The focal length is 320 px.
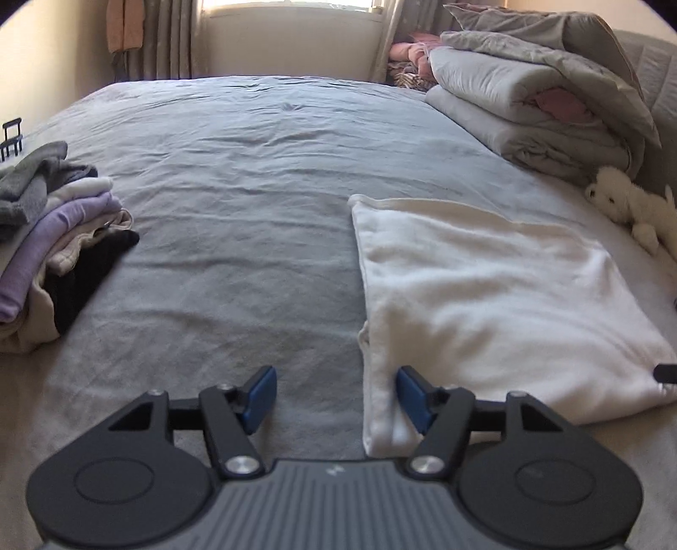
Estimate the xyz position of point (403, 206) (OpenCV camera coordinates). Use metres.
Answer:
(0.066, -0.088, 0.290)

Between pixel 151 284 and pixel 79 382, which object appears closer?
pixel 79 382

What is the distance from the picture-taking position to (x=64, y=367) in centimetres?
14.0

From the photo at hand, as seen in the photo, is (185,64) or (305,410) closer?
(305,410)

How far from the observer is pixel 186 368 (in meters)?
0.16

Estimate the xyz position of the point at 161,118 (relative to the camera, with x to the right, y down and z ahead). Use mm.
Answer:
(-373, -390, 530)

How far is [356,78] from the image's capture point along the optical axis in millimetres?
1869

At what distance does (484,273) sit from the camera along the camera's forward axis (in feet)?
0.74

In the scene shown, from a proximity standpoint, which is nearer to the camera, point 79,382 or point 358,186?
point 79,382

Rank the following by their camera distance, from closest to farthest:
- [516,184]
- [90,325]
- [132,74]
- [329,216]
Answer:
[90,325]
[329,216]
[516,184]
[132,74]

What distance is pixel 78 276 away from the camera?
0.553 feet

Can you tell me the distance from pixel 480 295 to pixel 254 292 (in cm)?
15.6

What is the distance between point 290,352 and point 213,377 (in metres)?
0.05

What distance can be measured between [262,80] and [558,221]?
1.10m

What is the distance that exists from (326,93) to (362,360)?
883 mm

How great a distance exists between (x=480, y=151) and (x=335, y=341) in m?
0.56

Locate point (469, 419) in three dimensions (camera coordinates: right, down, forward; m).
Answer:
(0.039, 0.035, 0.080)

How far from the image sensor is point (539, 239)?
301mm

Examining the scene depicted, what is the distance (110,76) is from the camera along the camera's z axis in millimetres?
1430

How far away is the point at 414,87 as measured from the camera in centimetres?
144.0

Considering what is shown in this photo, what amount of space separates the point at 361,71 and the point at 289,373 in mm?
2364

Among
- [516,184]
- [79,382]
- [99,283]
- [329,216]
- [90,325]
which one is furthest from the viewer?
[516,184]

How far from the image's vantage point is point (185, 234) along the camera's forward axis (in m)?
0.24
